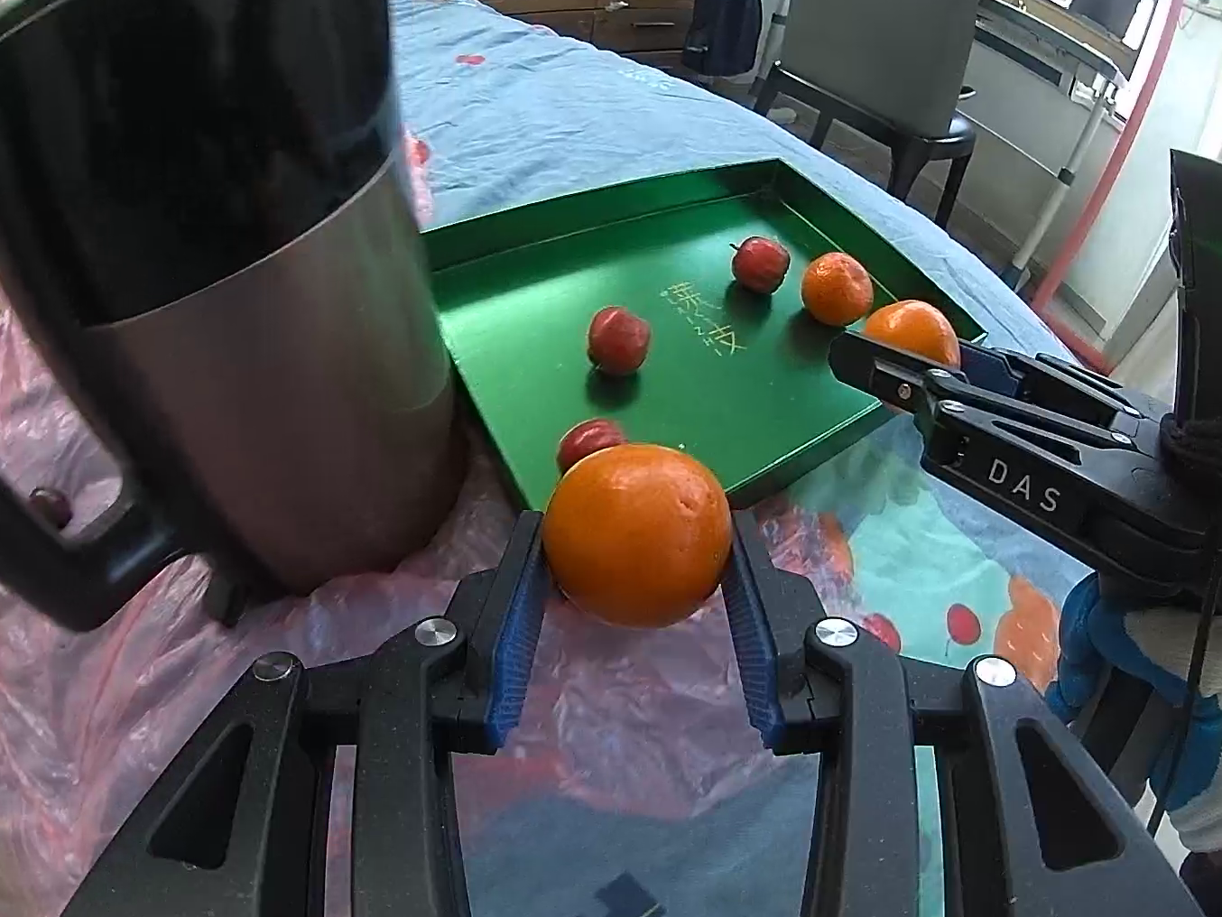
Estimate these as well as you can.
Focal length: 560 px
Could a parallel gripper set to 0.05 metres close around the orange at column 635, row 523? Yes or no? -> yes
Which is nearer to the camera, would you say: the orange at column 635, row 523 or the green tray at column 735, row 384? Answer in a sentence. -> Depth-wise, of the orange at column 635, row 523 and the green tray at column 735, row 384, the nearer is the orange.
